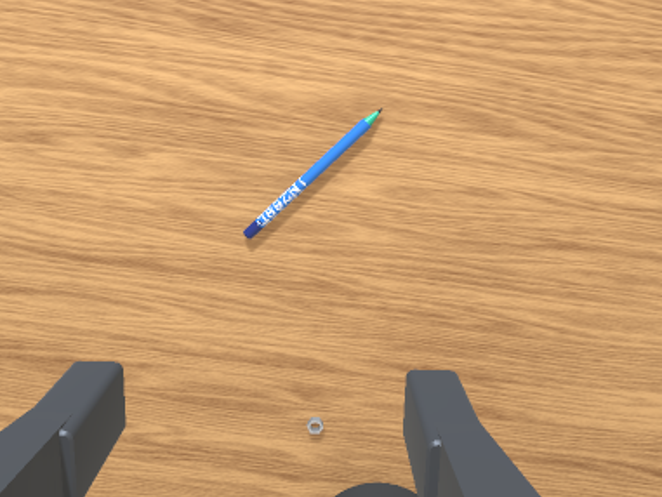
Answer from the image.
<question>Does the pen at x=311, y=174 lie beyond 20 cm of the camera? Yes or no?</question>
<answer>Yes.</answer>
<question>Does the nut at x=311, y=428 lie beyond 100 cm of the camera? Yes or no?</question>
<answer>No.</answer>
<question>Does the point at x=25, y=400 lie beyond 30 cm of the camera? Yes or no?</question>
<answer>Yes.</answer>
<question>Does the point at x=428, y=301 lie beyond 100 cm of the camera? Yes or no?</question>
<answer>No.</answer>
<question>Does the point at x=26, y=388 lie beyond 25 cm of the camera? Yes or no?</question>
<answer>Yes.</answer>
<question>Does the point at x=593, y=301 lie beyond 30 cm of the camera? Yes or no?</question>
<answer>Yes.</answer>
